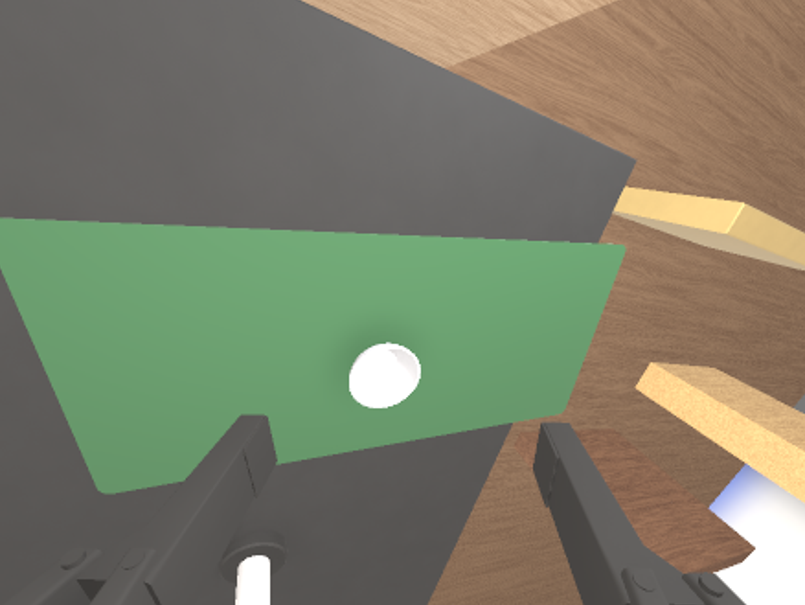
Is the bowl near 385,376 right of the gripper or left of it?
left
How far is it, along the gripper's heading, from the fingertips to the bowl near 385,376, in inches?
10.8 inches
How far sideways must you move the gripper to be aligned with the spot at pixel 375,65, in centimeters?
4.0 centimeters left
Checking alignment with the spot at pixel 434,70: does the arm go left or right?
right
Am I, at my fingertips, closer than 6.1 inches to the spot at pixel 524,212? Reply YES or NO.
NO
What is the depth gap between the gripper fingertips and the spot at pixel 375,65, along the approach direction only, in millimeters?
259 millimeters
